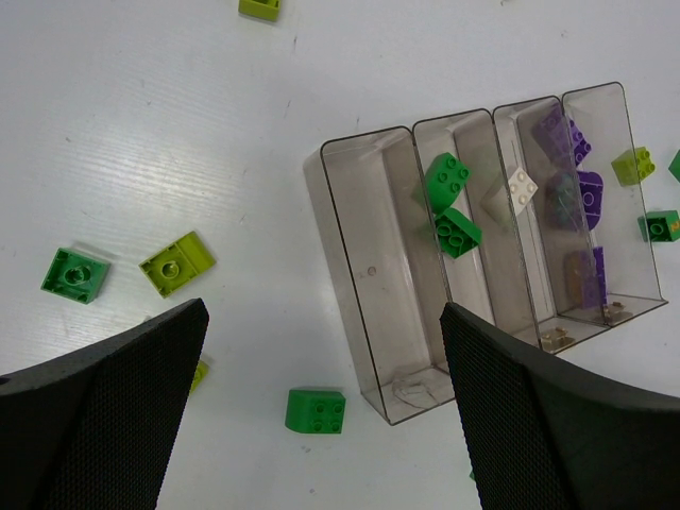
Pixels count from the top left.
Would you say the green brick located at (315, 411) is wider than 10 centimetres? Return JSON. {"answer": false}
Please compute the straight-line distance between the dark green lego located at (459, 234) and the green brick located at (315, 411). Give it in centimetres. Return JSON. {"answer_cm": 20}
